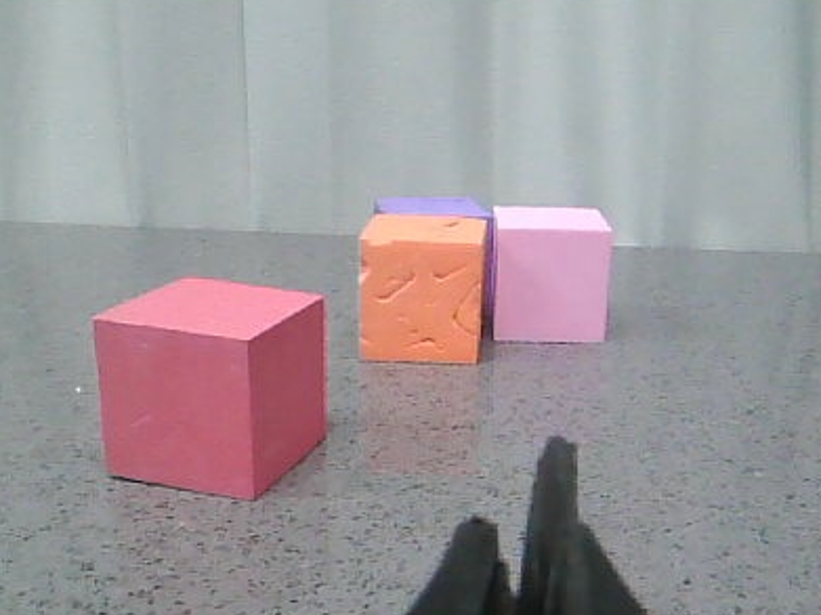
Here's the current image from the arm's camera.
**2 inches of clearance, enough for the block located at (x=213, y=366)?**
no

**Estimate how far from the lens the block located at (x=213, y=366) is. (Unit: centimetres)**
35.3

